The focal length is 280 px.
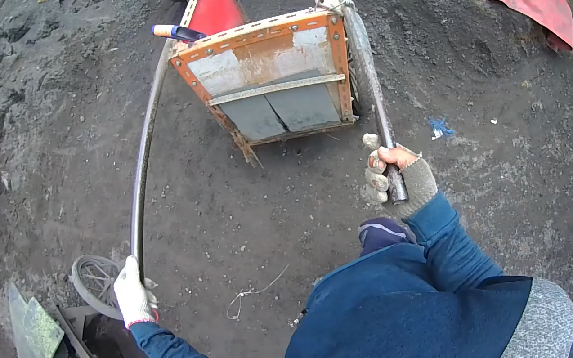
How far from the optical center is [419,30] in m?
1.435

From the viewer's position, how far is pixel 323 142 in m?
1.485

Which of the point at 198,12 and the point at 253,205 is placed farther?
the point at 253,205

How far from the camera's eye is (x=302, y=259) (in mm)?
1374

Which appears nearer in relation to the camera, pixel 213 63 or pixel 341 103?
pixel 213 63

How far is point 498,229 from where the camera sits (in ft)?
3.702

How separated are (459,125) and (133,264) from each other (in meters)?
1.593

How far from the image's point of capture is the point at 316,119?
108.2cm

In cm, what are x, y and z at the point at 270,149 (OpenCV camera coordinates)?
(-8.7, -16.3, 154.0)

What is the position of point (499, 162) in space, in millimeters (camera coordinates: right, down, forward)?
(1175, -64, 1209)

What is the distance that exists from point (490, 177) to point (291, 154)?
1125 mm

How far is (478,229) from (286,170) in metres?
1.089

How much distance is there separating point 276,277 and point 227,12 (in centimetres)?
136.0

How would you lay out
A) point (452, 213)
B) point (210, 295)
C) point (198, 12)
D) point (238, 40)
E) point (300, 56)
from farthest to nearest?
point (210, 295)
point (198, 12)
point (300, 56)
point (238, 40)
point (452, 213)

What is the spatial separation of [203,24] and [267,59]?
421 millimetres

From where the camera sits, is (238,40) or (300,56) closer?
(238,40)

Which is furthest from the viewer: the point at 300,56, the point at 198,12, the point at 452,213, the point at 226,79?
the point at 198,12

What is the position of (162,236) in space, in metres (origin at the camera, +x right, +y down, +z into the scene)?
(-0.785, 0.371, 1.593)

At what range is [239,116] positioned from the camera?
1.038m

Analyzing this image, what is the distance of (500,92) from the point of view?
1.266 meters

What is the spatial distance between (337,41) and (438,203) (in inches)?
21.55

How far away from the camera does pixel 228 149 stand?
161.8 centimetres

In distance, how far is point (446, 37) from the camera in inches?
53.92
